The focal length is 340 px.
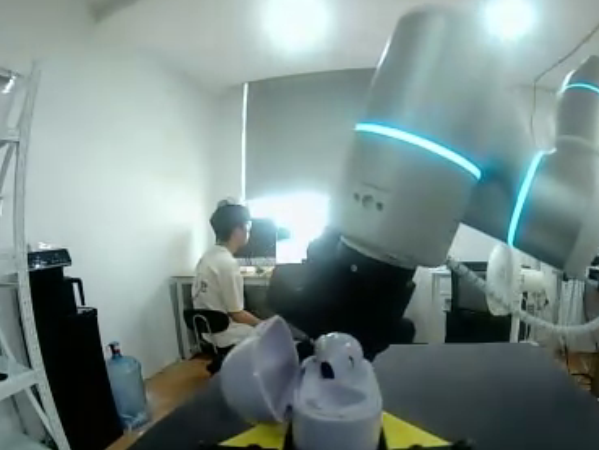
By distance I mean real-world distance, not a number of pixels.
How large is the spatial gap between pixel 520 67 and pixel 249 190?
2714mm

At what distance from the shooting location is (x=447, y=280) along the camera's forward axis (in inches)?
84.43

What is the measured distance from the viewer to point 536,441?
28.4 cm

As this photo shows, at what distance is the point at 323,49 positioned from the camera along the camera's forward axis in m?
2.561

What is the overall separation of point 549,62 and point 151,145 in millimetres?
3276

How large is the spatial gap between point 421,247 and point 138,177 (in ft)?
7.979

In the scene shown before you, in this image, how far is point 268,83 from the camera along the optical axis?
3.107m

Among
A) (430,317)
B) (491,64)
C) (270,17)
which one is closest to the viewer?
(491,64)

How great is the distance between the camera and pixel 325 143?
294.6 centimetres

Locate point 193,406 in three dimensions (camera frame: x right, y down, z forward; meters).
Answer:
(-0.174, 0.276, 0.465)

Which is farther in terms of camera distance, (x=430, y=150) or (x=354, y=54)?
(x=354, y=54)

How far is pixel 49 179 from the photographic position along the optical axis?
1562 millimetres

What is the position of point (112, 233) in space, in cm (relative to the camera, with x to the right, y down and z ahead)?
(-123.3, 0.6, 202.5)

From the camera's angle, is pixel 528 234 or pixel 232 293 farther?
pixel 232 293

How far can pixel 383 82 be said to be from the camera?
0.220 metres

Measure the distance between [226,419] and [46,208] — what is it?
5.833 feet

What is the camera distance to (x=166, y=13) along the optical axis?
1.897 metres

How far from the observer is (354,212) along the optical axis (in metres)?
0.219

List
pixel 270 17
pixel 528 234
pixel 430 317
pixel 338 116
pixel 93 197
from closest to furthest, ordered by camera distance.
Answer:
pixel 528 234, pixel 93 197, pixel 270 17, pixel 430 317, pixel 338 116

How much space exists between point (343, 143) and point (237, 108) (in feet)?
3.635

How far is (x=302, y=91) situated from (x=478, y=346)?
2.820 meters

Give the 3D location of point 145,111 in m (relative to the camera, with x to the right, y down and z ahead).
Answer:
(-1.163, -0.894, 2.310)

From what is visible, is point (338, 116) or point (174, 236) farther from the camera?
point (338, 116)
